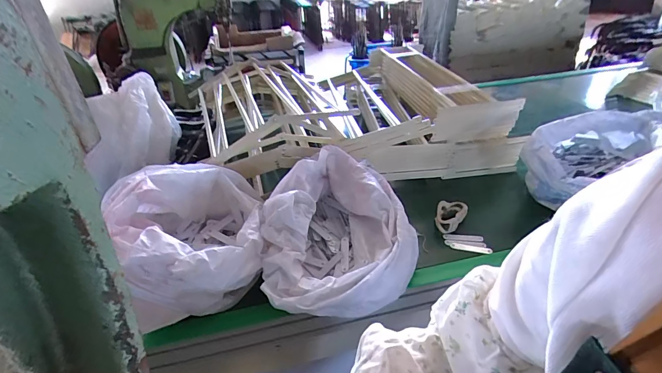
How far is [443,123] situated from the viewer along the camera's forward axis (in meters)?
0.943

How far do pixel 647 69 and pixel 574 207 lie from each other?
180.6cm

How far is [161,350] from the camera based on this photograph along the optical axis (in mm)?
660

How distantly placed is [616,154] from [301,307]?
862 mm

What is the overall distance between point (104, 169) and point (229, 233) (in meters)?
0.362

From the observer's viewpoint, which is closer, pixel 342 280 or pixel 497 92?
pixel 342 280

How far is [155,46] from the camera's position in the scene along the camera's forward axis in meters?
1.798

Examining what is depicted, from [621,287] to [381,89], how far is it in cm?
137.0

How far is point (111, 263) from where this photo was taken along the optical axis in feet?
0.520

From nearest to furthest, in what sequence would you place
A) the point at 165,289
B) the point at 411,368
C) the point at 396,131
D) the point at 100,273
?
the point at 100,273, the point at 411,368, the point at 165,289, the point at 396,131

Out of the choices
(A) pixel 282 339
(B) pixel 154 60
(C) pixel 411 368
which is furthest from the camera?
(B) pixel 154 60

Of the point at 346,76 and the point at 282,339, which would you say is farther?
the point at 346,76

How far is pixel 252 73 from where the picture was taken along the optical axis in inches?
58.46

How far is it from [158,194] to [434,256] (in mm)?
597

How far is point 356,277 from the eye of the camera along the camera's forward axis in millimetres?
643

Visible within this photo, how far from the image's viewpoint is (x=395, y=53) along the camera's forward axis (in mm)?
1401

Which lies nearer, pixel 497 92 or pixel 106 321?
pixel 106 321

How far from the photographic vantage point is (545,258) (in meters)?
0.232

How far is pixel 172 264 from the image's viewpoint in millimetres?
600

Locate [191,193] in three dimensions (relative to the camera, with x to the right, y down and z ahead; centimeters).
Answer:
(-30.6, 1.6, 79.8)

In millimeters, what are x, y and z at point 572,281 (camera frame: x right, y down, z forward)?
(128, 50, 192)

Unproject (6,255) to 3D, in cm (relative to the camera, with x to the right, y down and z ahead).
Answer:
(-12.4, 2.6, 13.9)

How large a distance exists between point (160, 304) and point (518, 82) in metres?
1.816
